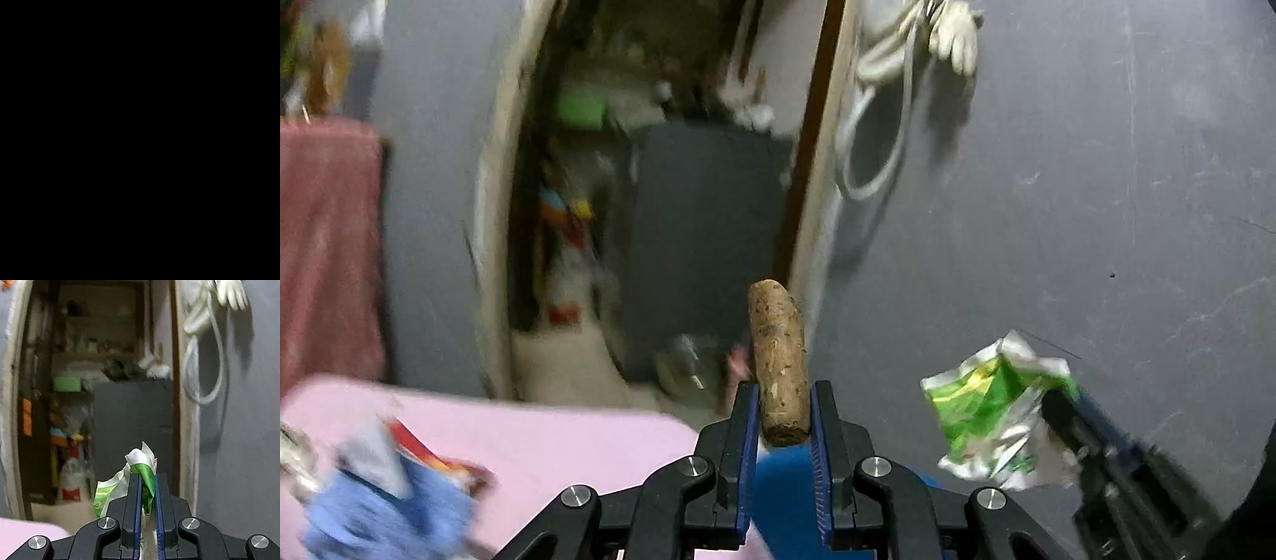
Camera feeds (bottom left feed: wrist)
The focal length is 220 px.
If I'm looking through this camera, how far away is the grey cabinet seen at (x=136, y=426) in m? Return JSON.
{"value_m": 1.22}
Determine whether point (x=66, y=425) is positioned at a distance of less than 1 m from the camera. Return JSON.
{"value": false}
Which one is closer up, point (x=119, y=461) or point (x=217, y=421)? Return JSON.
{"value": "point (x=217, y=421)"}
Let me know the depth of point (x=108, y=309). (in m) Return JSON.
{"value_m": 2.08}
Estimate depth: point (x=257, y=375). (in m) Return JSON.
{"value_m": 0.63}
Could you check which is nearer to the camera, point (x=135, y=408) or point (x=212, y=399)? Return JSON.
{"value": "point (x=212, y=399)"}
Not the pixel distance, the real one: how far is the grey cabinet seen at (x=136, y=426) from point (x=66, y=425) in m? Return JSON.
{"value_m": 0.91}
